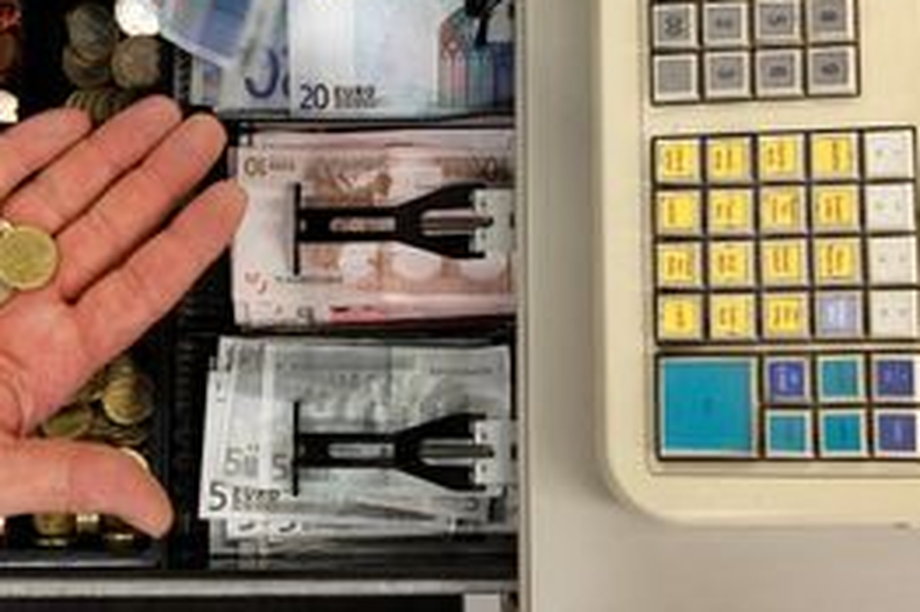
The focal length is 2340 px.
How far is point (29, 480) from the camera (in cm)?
82.0
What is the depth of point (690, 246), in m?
0.771
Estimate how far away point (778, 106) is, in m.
0.773
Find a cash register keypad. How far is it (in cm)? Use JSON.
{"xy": [788, 295], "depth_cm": 76.5}
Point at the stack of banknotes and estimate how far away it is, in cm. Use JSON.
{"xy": [362, 424], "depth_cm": 94.7}
